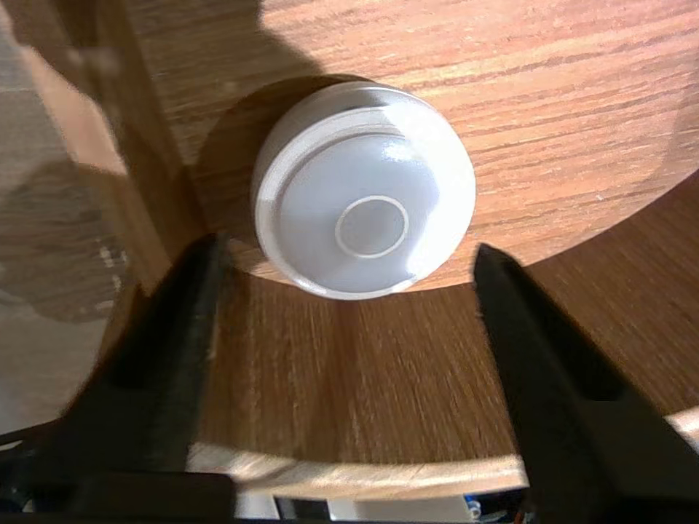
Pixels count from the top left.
I need the width of the white bowl. [centimeters] 7.6 cm
How far is the white bowl from where the picture was taken, in centimeters? Roughly 15.9 cm.
